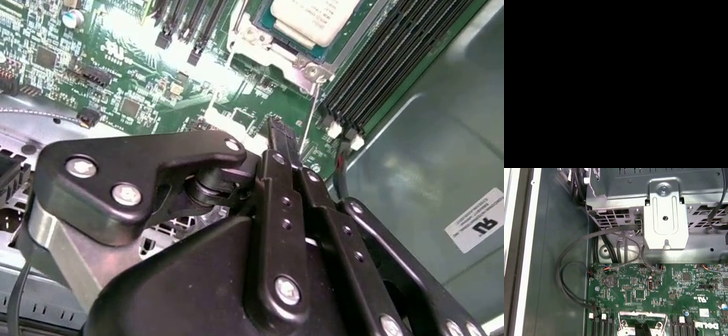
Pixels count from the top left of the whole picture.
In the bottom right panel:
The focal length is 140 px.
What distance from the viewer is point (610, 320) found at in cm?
20.1

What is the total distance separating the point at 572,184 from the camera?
127mm

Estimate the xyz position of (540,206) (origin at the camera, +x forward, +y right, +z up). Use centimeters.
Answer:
(10.1, -5.6, 3.5)

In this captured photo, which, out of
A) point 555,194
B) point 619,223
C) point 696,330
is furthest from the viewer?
point 696,330

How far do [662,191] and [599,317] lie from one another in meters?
0.183

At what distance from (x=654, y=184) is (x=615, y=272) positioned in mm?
133

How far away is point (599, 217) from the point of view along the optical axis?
0.486ft

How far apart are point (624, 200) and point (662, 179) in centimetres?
3.9

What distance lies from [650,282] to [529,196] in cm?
17.5

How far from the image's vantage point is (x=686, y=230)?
0.118 metres

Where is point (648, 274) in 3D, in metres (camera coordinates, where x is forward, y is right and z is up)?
(0.206, 0.048, -0.031)

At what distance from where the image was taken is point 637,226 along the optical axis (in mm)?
132

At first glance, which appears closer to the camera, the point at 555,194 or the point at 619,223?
the point at 555,194

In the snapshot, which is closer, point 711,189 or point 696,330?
point 711,189

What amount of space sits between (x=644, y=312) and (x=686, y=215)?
142mm

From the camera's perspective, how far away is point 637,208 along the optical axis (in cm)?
12.9

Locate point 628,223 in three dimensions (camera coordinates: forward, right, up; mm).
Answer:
(161, 15, 36)

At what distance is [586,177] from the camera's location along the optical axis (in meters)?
0.093

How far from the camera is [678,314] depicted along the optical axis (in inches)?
7.49

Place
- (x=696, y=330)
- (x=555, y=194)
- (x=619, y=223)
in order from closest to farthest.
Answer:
1. (x=555, y=194)
2. (x=619, y=223)
3. (x=696, y=330)

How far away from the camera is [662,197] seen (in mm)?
123

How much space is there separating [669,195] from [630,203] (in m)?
0.036

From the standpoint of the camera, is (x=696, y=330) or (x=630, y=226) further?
(x=696, y=330)
